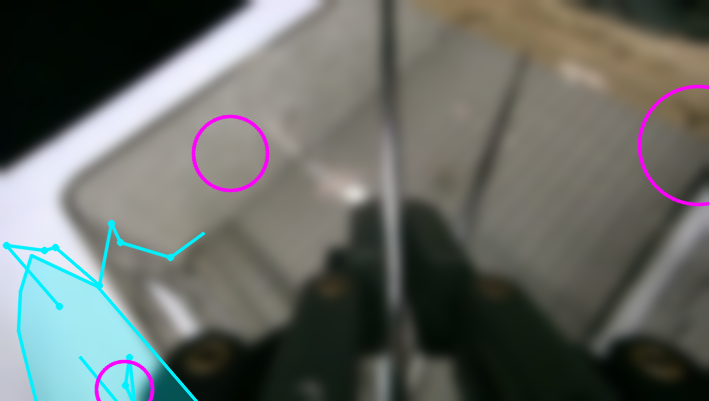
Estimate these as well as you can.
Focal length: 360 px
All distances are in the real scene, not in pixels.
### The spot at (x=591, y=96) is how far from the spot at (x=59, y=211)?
Approx. 32.7 cm

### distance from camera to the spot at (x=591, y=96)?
Approx. 21.1 cm

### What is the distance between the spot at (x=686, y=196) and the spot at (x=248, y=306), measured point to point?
Approx. 17.3 cm

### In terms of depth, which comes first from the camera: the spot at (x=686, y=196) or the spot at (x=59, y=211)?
The spot at (x=686, y=196)

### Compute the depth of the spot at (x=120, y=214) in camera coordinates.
Approx. 15.0 cm

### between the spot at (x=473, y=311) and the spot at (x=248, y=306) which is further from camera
The spot at (x=248, y=306)

